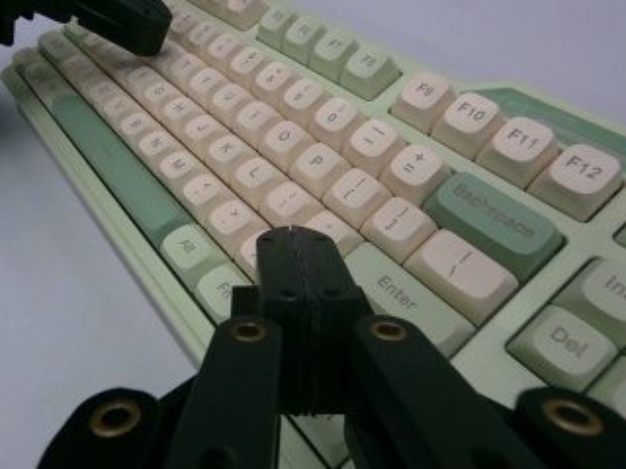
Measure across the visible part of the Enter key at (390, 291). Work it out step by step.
True size ≈ 4.0 cm
Opposite edges: (347, 256), (460, 347)
Size in the image = √((460 − 347)² + (347 − 256)²) = 145 px
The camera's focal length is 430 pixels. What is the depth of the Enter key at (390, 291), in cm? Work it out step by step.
Depth = focal length × true size ÷ size in the image = 430 × 4.0 ÷ 145 = 11.9 cm
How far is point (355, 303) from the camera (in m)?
0.076
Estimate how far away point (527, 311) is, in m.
0.117
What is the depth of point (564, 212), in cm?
12.7
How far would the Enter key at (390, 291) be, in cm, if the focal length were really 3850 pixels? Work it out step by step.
Depth = focal length × true size ÷ size in the image = 3850 × 4.0 ÷ 145 = 106.2 cm
